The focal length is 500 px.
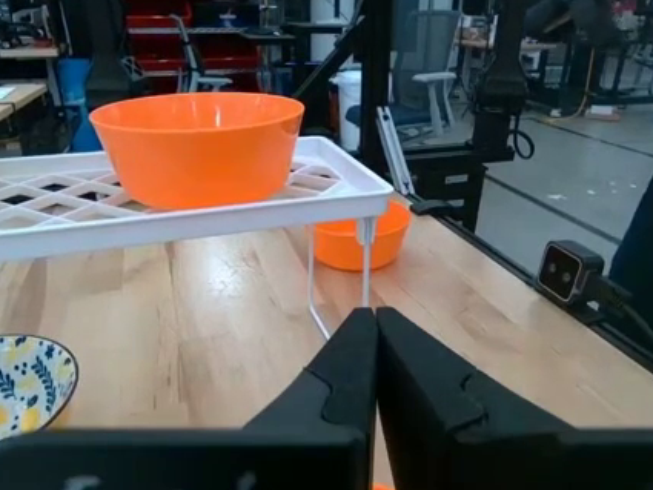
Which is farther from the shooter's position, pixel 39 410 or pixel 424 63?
pixel 424 63

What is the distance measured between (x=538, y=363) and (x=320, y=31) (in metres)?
3.776

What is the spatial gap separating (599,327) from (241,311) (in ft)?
1.015

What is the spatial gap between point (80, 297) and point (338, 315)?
0.241 m

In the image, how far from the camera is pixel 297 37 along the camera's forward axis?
149.06 inches

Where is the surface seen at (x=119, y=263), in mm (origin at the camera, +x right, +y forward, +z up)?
(-218, 523, -19)

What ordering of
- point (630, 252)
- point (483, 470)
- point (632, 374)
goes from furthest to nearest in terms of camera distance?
1. point (630, 252)
2. point (632, 374)
3. point (483, 470)

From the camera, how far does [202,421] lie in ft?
1.049

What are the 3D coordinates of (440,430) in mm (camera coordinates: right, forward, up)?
(15, 63, -24)

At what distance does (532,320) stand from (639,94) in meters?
4.528

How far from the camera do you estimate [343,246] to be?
49.7cm

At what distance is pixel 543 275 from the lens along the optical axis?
0.463 m

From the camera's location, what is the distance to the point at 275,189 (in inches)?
11.09

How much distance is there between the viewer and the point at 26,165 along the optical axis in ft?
1.085

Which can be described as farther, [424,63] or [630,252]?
[424,63]

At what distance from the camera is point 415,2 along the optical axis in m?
3.416

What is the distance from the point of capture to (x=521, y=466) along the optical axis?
0.043 metres

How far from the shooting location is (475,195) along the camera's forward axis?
87.2 cm

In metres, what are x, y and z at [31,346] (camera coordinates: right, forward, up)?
(-0.182, 0.307, -0.063)

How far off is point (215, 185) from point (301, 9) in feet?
13.456

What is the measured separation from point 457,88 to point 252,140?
3651mm

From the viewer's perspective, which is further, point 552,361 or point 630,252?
point 630,252

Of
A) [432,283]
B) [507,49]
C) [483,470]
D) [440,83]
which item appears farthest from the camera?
[440,83]
